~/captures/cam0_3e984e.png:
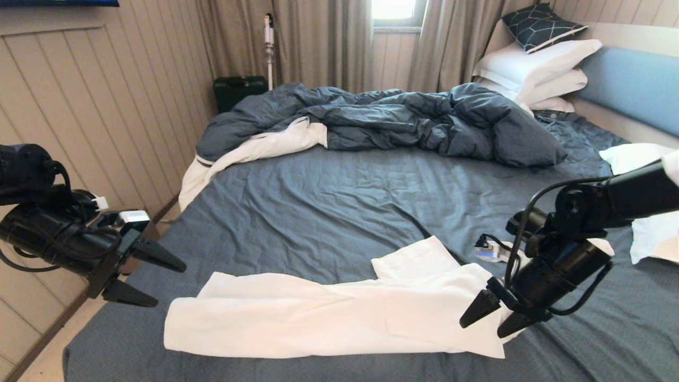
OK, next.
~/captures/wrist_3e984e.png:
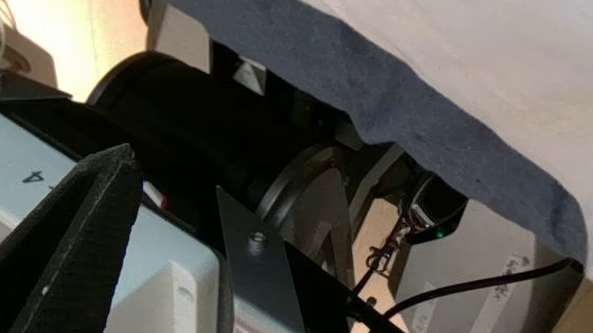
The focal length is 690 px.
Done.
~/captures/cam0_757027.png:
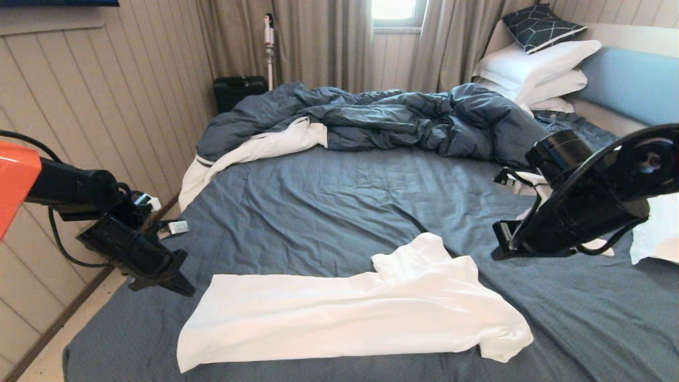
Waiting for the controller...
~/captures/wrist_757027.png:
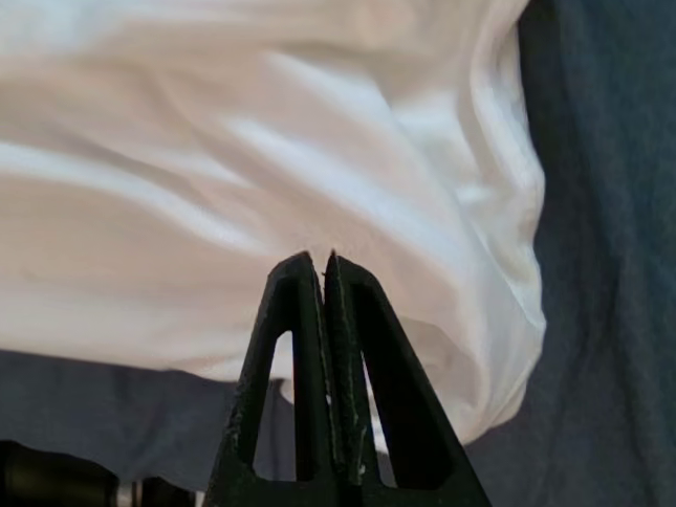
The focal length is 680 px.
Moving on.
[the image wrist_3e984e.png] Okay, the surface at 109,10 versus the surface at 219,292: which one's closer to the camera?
Going with the surface at 219,292.

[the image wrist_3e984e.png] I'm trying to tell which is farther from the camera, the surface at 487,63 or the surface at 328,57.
The surface at 328,57 is more distant.

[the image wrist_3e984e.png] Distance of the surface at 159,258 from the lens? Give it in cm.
I'd say 40.0 centimetres.

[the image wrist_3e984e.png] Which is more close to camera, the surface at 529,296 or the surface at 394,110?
Going with the surface at 394,110.

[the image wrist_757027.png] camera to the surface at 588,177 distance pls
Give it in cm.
It's about 27.4 centimetres away.

